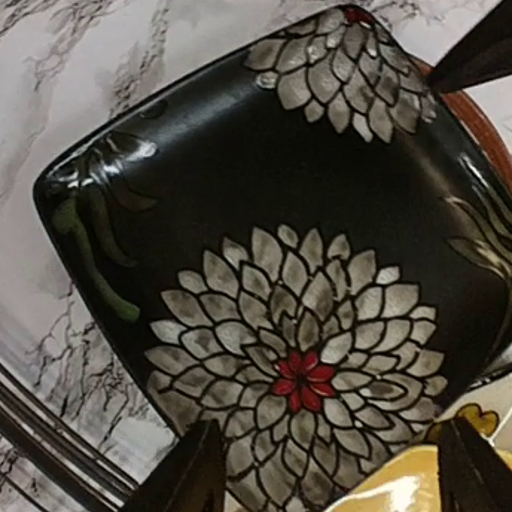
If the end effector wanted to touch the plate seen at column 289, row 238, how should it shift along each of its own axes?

0.019 meters left / 0.030 meters down / 0.137 meters forward

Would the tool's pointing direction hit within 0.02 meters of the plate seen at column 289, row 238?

no

